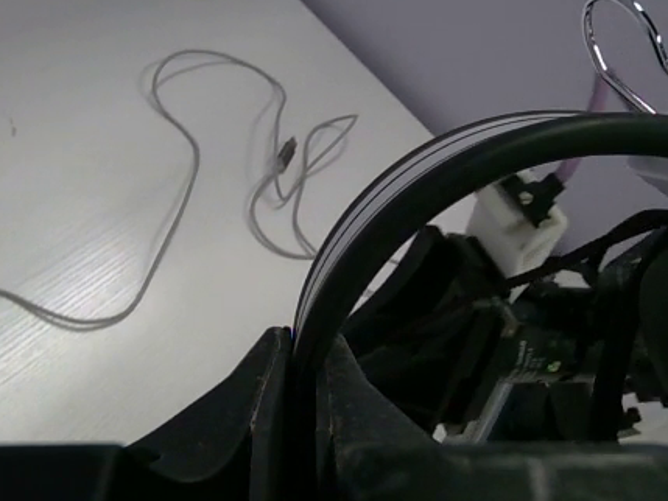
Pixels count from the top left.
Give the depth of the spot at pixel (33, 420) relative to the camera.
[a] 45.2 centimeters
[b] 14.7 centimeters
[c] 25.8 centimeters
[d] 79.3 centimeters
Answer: a
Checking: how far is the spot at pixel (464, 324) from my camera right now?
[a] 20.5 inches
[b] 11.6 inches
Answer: b
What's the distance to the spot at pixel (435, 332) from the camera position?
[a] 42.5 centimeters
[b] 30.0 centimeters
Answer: b
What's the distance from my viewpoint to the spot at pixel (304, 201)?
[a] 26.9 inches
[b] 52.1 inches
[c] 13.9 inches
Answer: a
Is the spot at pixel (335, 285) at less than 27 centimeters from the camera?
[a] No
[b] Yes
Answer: b
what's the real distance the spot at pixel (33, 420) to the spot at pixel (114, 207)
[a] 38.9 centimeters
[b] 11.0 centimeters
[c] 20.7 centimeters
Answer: c
